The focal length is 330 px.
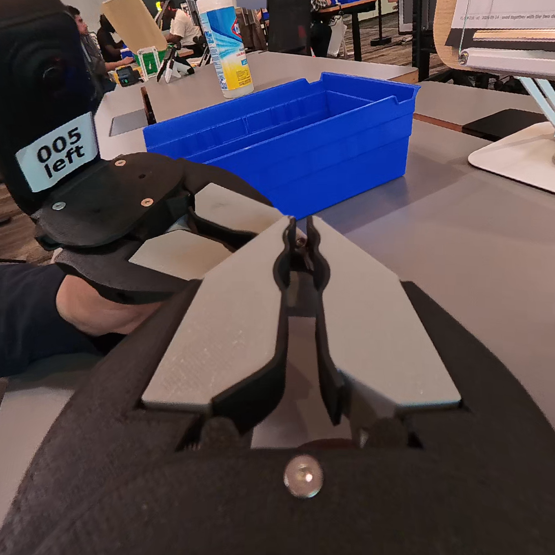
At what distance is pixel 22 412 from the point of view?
10.48 inches

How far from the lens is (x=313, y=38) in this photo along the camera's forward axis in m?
3.911

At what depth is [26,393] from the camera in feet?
0.918

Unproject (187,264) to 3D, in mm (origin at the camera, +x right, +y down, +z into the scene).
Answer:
(-39, -7, 148)

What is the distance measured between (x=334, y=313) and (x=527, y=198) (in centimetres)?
33.5

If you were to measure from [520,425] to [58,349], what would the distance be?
0.316 metres

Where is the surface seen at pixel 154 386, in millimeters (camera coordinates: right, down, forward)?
(-24, 21, 71)

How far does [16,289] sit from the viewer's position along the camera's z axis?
272 mm

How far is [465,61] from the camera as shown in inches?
11.56

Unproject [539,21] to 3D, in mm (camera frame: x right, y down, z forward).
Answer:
(218, -214, 238)

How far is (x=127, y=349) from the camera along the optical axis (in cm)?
7.9

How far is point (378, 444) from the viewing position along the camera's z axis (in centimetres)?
5.8

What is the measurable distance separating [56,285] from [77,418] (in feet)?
0.774

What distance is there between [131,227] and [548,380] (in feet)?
0.791

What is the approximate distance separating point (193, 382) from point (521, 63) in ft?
1.153

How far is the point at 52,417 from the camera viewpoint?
0.257 m

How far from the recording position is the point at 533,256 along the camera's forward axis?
0.821 ft

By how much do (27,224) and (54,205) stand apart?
294.0cm
